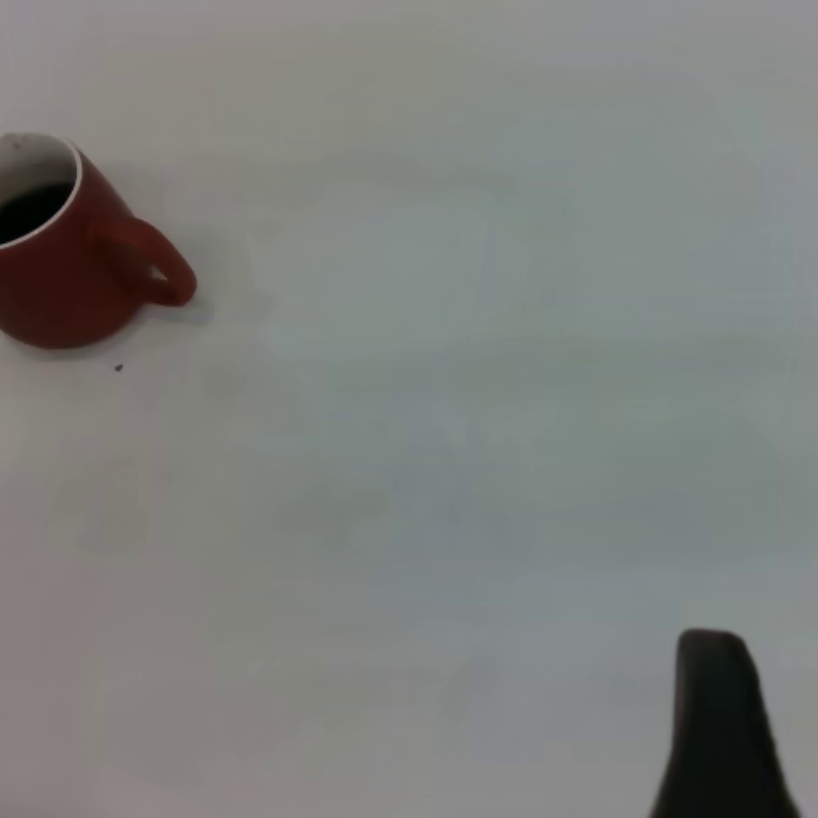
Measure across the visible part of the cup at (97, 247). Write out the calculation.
Physical span ≈ 9.5 cm
Endpoints: (97, 169), (97, 341)
Span in the image = 341 - 169 = 172 px
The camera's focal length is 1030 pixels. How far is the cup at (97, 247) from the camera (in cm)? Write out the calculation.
Distance from the camera = focal length * physical span / span in the image = 1030 * 9.5 / 172 = 56.9 cm
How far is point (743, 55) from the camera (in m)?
0.680
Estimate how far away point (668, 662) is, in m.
0.480
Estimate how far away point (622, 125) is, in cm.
65.1
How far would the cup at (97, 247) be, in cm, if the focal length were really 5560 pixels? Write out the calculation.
Distance from the camera = focal length * physical span / span in the image = 5560 * 9.5 / 172 = 307.1 cm
